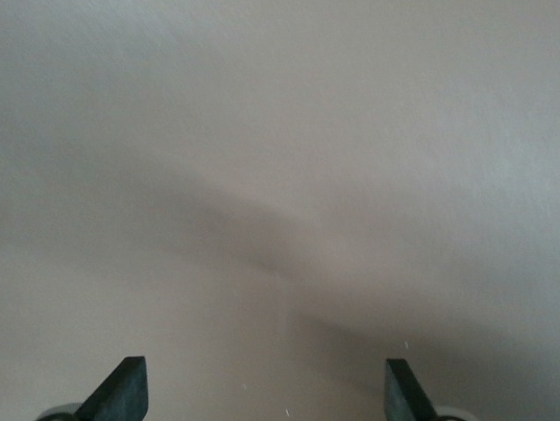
Question: Please tell me the depth of the spot at (x=156, y=404) as seen from the camera.
Answer: roughly 281mm

Question: Estimate depth: the spot at (x=288, y=263).
Answer: roughly 248mm

Question: Give me the depth of the spot at (x=90, y=193).
Answer: roughly 247mm

Question: So which is further, the spot at (x=550, y=151) or the spot at (x=106, y=361)?
Answer: the spot at (x=106, y=361)

